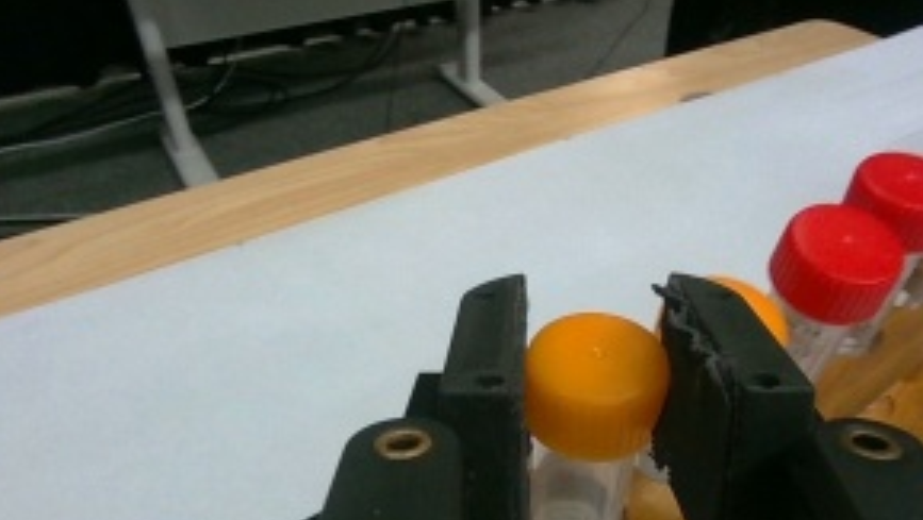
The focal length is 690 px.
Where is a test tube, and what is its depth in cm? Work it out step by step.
Location: (838, 256)
Edges: (786, 318), (876, 219)
Apparent size = √((876 − 786)² + (318 − 219)²) = 134 px
Real size ≈ 2.4 cm
Distance = focal length × real size ÷ apparent size = 690 × 2.4 ÷ 134 = 12.4 cm
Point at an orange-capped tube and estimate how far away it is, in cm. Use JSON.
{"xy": [598, 374], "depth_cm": 9.2}
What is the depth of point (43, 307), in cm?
29.0
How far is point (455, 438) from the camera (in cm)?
7.1
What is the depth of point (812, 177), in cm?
40.1
